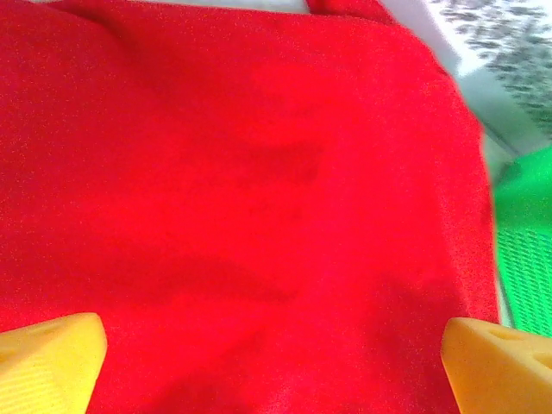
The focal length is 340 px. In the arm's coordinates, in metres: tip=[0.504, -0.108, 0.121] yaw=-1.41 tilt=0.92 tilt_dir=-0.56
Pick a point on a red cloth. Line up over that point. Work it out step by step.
Red cloth: pixel (254, 187)
Going straight down, the gripper lands at: (143, 306)
Gap right in the picture ~ 0.063 m
Gap up in the picture ~ 0.070 m
Picture right, in the arm's axes = (cos(yaw), sin(yaw)) = (cos(-1.41), sin(-1.41)) = (0.160, -0.987)
Picture up, in the arm's axes = (-sin(yaw), cos(yaw)) = (0.987, 0.160)
Move = gap right * picture right + gap up * picture up = 0.063 * (0.160, -0.987) + 0.070 * (0.987, 0.160) = (0.079, -0.051) m
New position = tip + move = (0.504, -0.108) + (0.079, -0.051) = (0.583, -0.159) m
Length of the move = sqrt(0.079**2 + (-0.051)**2) = 0.094 m
Lined up before the move (within 0.02 m)? 0.094 >= 0.02, so no
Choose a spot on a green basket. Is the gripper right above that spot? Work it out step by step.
Green basket: pixel (523, 191)
Going straight down, the gripper lands at: (143, 306)
Gap right in the picture ~ 0.426 m
Gap up in the picture ~ 0.116 m
Picture right, in the arm's axes = (cos(yaw), sin(yaw)) = (cos(-1.41), sin(-1.41)) = (0.160, -0.987)
Picture up, in the arm's axes = (-sin(yaw), cos(yaw)) = (0.987, 0.160)
Move = gap right * picture right + gap up * picture up = 0.426 * (0.160, -0.987) + 0.116 * (0.987, 0.160) = (0.183, -0.402) m
New position = tip + move = (0.504, -0.108) + (0.183, -0.402) = (0.687, -0.510) m
Length of the move = sqrt(0.183**2 + (-0.402)**2) = 0.442 m
Lined up (within 0.02 m)? 0.442 >= 0.02, so no
